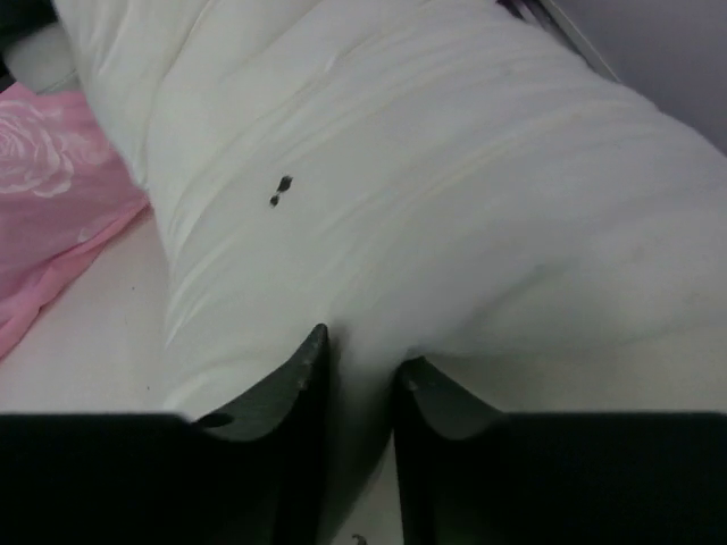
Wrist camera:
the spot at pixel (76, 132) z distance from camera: 47.6 cm.
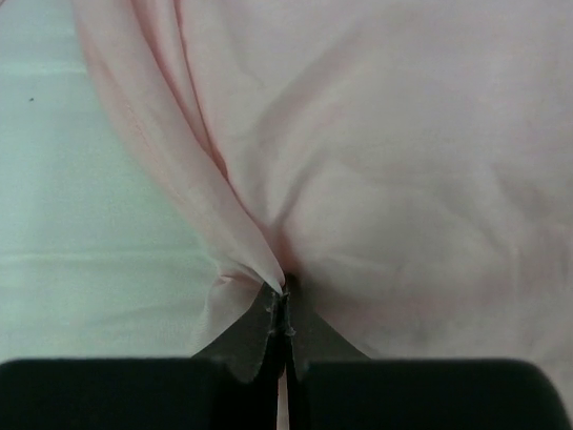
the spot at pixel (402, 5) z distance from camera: 11.1 cm.
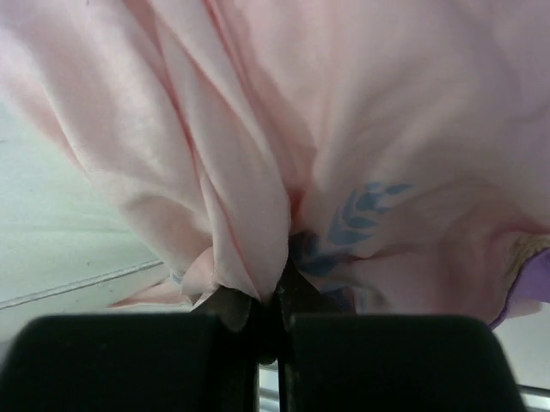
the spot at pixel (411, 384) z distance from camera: 3.0 cm.
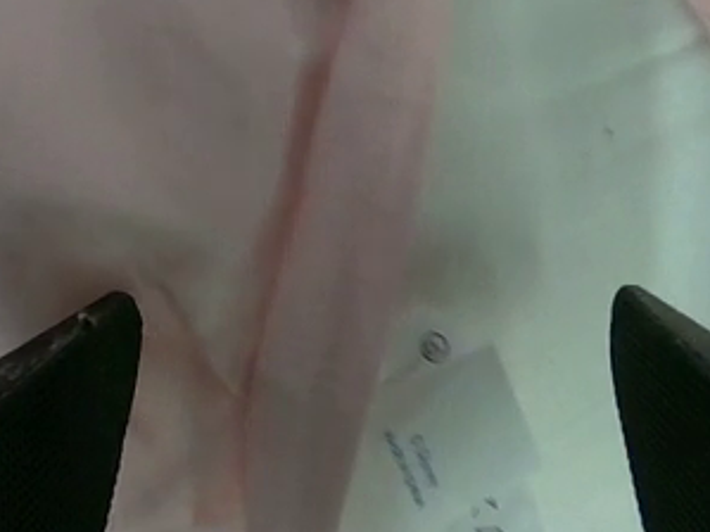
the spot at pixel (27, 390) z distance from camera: 10.4 cm.
